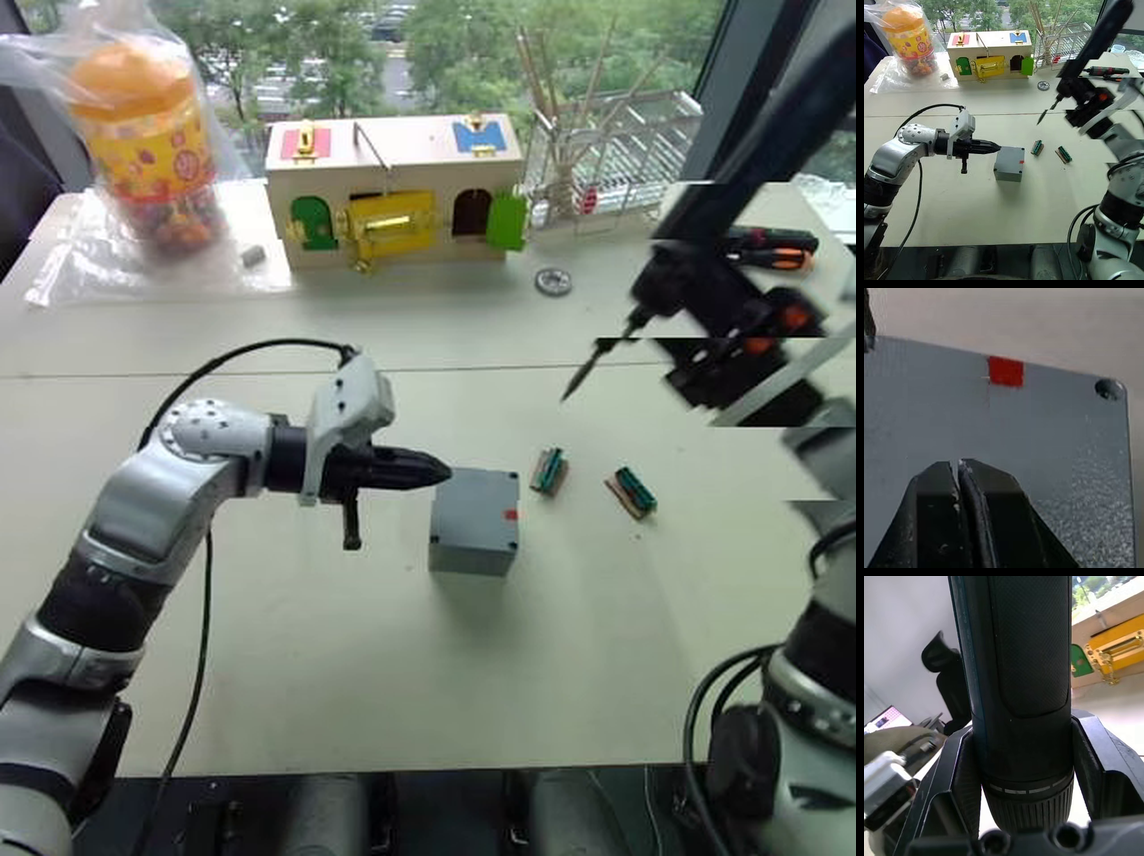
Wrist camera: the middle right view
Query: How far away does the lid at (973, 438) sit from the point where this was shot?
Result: The depth is 12.6 cm.
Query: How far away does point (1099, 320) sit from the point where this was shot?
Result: The depth is 24.5 cm.
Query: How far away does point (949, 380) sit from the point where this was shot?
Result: The depth is 13.6 cm.
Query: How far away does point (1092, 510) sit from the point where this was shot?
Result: The depth is 12.2 cm.
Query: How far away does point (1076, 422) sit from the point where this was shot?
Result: The depth is 13.6 cm.
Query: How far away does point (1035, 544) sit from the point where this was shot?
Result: The depth is 7.0 cm.
